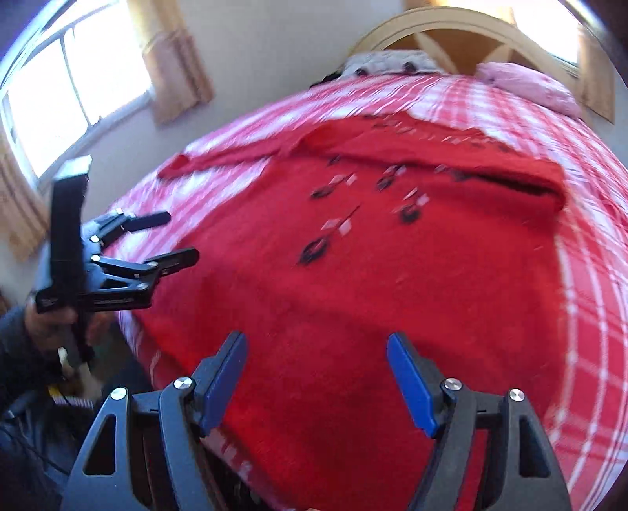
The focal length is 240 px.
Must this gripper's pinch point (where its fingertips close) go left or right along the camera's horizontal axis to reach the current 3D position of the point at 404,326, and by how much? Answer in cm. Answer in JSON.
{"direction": "right", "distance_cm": 5.1}

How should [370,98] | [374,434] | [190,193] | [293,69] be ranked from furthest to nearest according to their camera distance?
[293,69]
[370,98]
[190,193]
[374,434]

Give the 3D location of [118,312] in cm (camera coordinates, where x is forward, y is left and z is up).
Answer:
(24.0, 26.6, -5.7)

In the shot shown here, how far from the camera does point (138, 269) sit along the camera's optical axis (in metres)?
0.160

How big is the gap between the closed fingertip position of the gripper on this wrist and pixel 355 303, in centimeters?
3.7

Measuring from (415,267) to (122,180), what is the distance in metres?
1.608

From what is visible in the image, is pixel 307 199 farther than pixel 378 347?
Yes

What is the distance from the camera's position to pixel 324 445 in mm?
101

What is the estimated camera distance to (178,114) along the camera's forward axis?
3.470 ft

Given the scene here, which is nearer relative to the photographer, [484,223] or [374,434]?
[374,434]

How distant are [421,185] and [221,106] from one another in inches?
66.86

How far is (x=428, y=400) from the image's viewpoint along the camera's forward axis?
6.4 centimetres

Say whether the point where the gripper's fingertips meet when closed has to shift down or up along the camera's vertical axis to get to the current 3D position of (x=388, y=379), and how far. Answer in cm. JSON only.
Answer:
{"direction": "down", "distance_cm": 2.2}

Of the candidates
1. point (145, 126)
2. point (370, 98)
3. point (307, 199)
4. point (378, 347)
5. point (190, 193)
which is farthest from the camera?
point (145, 126)

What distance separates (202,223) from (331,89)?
91.9cm

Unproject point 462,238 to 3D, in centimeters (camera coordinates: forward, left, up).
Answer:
(16.2, -11.4, 2.5)

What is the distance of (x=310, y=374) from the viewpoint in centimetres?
13.0

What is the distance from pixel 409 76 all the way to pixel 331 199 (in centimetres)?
118.6

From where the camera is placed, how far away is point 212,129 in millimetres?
1337

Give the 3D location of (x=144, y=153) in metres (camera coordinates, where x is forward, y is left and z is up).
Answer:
(1.069, 1.057, 0.715)

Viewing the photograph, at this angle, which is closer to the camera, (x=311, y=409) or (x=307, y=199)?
(x=311, y=409)

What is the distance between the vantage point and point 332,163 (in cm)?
29.8

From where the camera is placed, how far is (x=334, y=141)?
328mm

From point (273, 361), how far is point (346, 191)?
187 millimetres

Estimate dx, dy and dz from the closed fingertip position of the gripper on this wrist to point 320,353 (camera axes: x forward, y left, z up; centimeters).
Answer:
(0.8, -0.2, -1.3)

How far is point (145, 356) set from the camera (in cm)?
18.2

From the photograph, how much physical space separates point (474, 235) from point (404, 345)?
123 mm
